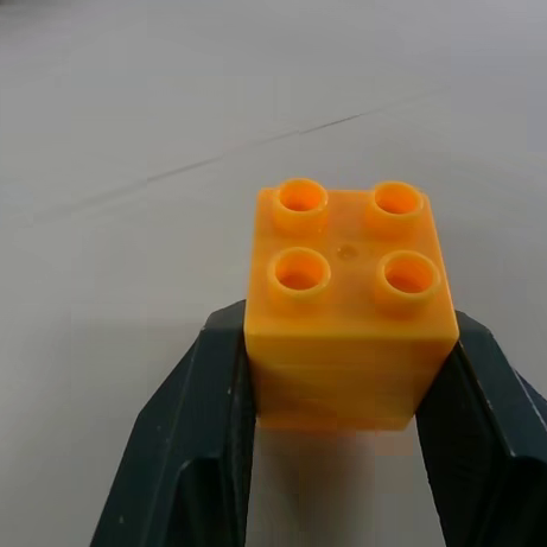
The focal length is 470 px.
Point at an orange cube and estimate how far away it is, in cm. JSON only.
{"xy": [348, 303], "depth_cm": 7.2}
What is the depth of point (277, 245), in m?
0.08
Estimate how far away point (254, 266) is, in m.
0.08
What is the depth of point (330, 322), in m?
0.07
